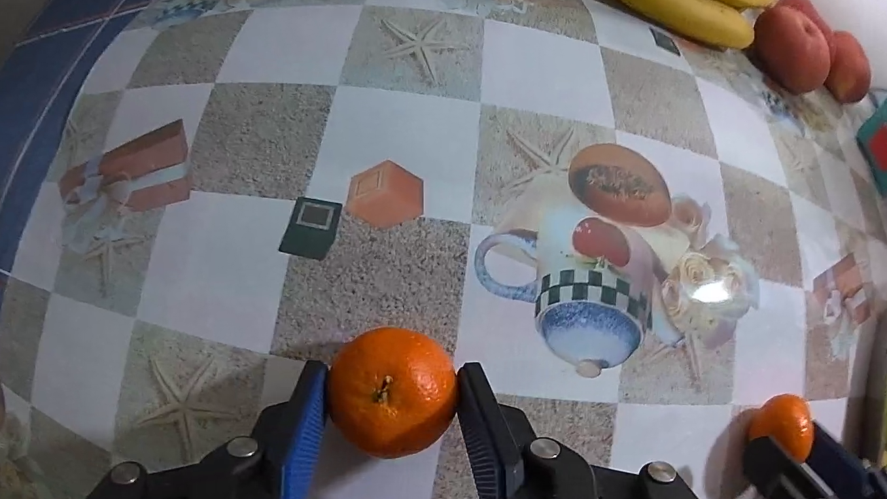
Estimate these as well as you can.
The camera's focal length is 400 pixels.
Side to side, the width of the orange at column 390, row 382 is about 0.036 m.
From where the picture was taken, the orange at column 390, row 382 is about 0.103 m away.
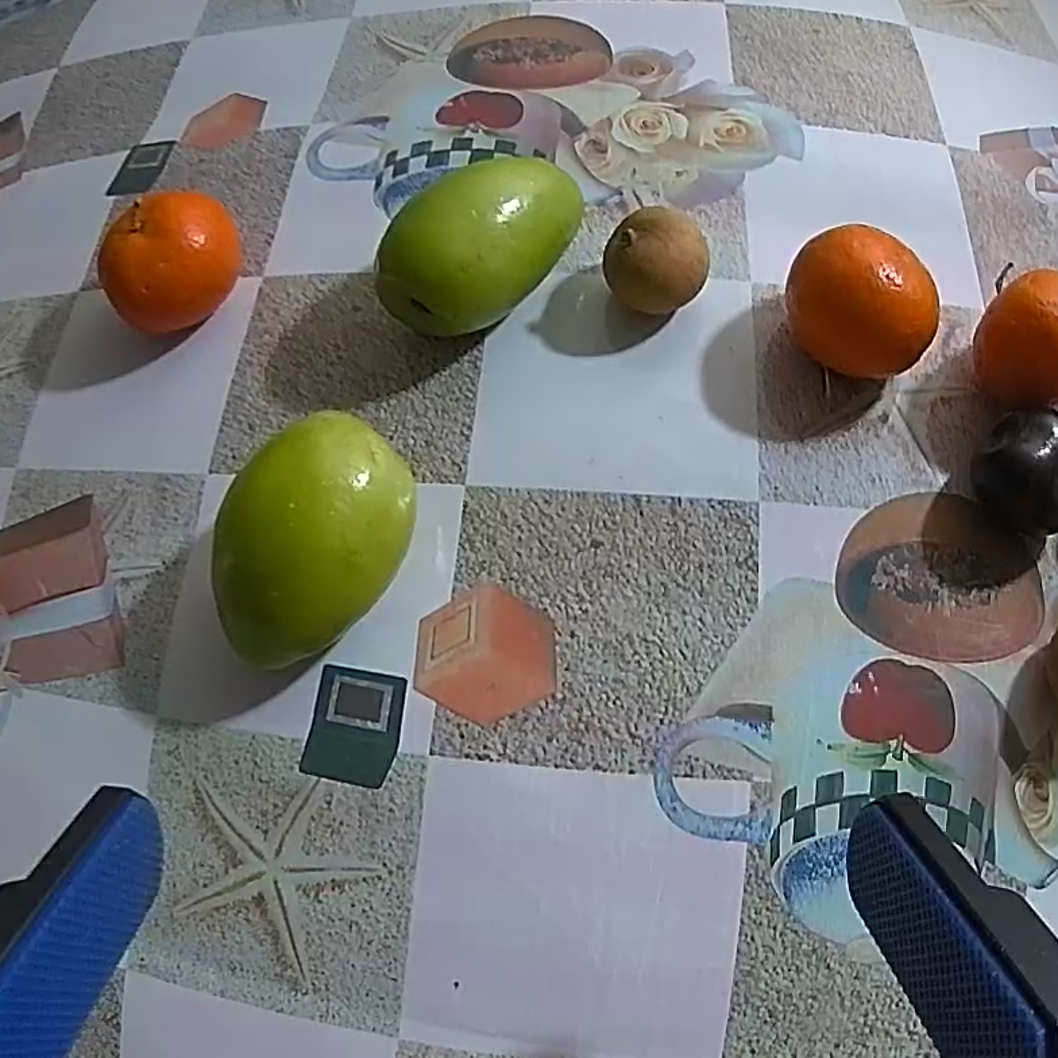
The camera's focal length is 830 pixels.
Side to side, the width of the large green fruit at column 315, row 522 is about 0.050 m.
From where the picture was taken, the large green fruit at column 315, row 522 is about 0.153 m away.
